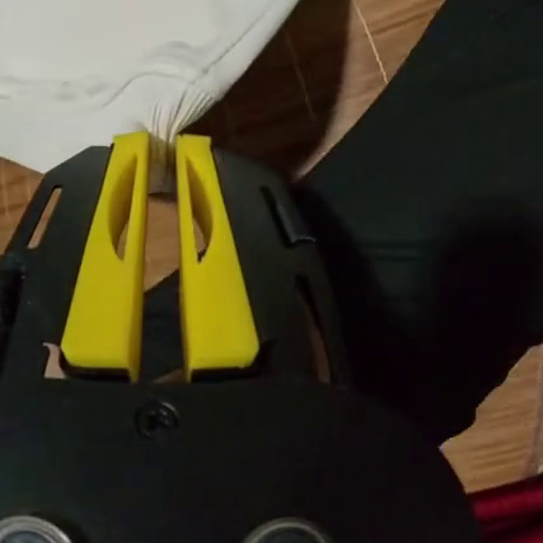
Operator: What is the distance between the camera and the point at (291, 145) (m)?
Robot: 0.342 meters.
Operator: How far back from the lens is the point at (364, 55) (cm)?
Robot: 29.8 centimeters.
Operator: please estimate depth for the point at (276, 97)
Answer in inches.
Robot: 13.1 inches.
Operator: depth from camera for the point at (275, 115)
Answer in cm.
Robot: 33.9 centimeters.
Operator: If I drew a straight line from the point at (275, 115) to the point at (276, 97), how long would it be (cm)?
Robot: 1.9 centimeters.
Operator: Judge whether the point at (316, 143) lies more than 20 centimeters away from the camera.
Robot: Yes.
